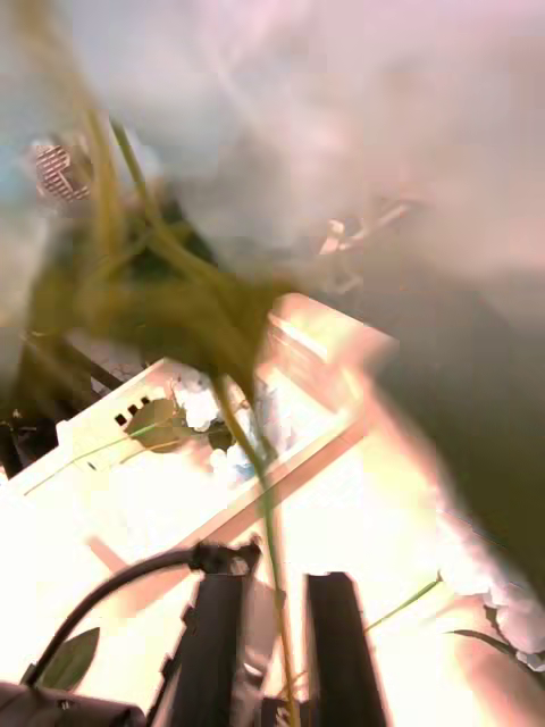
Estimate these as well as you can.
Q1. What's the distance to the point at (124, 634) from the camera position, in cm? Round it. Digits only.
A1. 52

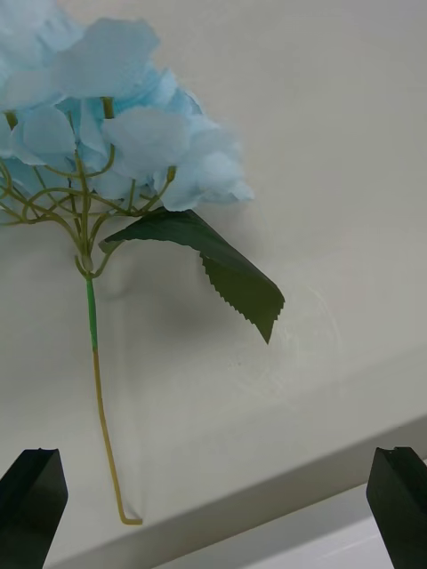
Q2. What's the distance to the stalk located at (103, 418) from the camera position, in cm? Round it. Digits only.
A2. 22

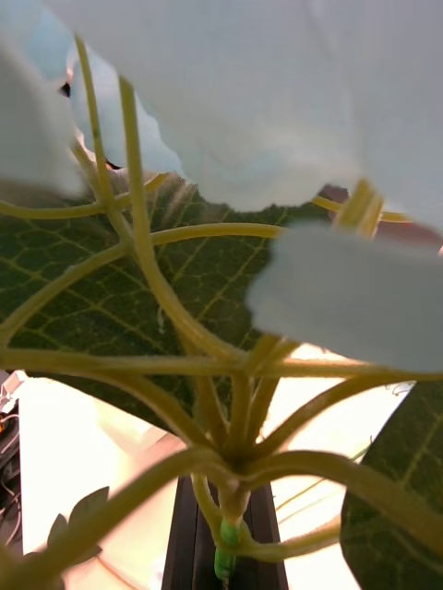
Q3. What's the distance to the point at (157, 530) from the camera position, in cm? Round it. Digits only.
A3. 49

